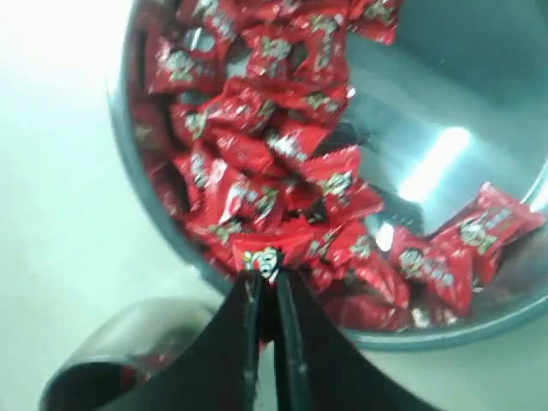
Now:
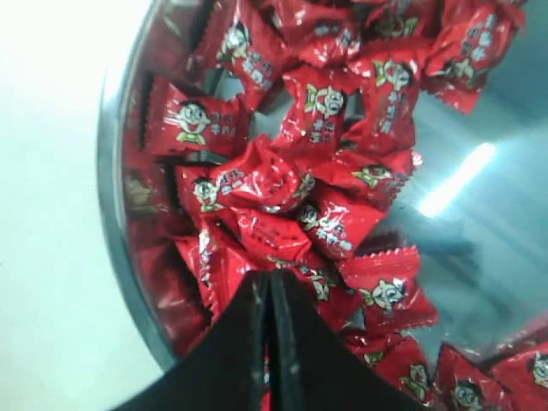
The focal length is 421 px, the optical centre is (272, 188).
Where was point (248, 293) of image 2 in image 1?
on the gripper
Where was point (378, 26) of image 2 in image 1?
out of view
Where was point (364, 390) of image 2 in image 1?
on the gripper
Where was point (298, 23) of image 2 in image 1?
out of view
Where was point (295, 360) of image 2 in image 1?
on the gripper
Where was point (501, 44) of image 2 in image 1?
out of view
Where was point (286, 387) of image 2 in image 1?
on the gripper
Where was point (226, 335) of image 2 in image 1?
on the gripper
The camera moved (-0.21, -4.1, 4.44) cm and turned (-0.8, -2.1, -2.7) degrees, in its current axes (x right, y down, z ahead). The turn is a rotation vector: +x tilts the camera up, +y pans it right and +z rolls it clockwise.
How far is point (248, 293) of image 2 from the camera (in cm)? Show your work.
Same point in image 1: it moves with the camera, so can't triangulate
Depth ≈ 9.9 cm
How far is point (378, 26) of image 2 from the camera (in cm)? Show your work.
Same point in image 1: out of view, so can't triangulate
Depth ≈ 14.5 cm
